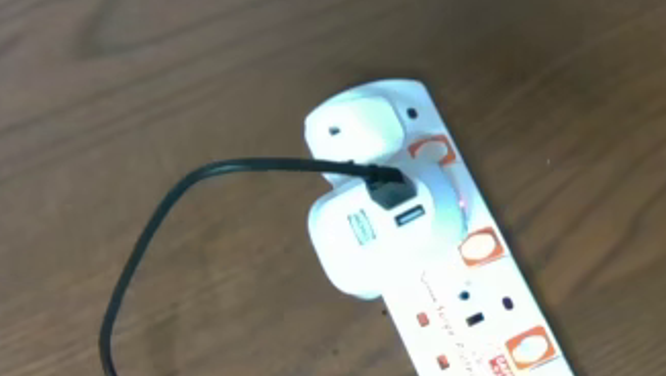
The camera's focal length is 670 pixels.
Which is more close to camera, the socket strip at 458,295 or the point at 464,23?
the socket strip at 458,295
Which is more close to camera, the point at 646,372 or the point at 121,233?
the point at 646,372
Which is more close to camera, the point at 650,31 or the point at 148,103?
the point at 650,31
